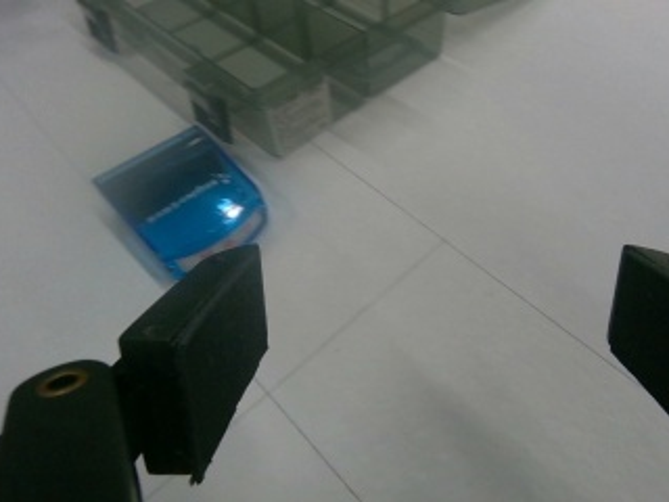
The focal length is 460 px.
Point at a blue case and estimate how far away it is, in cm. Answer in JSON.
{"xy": [187, 206], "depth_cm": 18.2}
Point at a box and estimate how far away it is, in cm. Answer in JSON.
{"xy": [266, 63], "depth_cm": 26.8}
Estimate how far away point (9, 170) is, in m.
0.221
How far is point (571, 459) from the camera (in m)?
0.149
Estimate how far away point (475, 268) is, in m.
0.190
